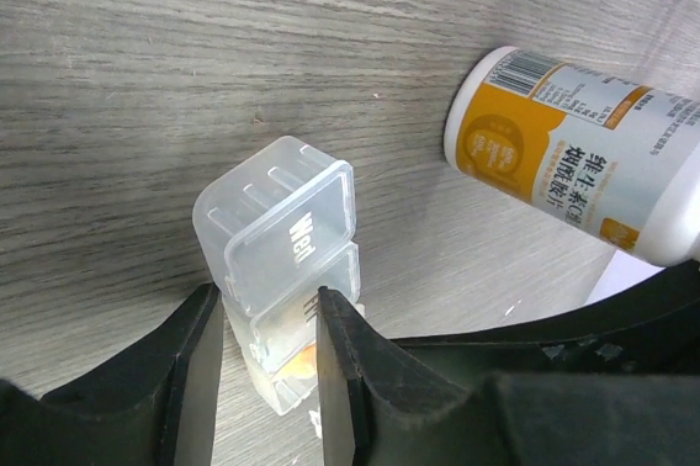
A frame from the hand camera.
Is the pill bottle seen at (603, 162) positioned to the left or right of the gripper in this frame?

right

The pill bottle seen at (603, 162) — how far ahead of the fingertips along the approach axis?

approximately 3.2cm

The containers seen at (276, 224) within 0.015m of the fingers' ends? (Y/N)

N

